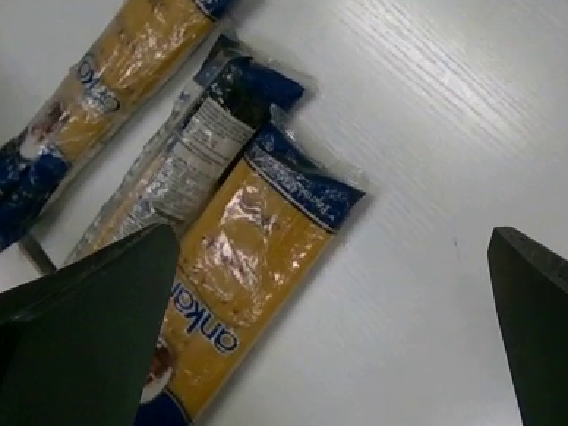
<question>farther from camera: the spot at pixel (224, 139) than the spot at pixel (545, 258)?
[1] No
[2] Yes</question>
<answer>2</answer>
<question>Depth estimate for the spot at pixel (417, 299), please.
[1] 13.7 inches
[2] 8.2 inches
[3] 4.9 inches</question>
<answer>1</answer>
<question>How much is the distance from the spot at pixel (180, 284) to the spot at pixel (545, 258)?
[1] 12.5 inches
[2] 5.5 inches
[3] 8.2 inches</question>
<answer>1</answer>
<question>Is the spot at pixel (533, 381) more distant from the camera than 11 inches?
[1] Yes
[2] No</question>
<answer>2</answer>
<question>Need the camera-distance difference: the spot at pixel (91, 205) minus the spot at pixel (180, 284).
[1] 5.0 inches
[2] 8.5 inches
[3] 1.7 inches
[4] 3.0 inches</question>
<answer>4</answer>
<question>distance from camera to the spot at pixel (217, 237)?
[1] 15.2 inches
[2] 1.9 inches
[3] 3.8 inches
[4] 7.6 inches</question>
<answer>1</answer>
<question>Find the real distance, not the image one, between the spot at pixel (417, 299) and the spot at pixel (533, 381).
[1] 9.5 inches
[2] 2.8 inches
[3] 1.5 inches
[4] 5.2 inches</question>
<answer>1</answer>
